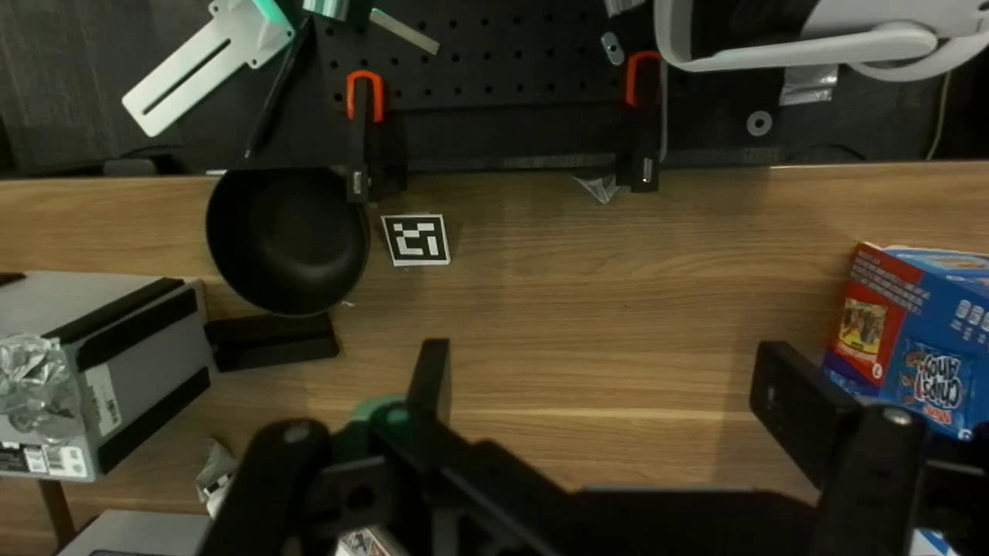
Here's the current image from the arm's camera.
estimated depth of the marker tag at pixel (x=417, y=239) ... 621 mm
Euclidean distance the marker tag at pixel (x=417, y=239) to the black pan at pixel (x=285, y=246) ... 159 mm
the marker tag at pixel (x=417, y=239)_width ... 69 mm
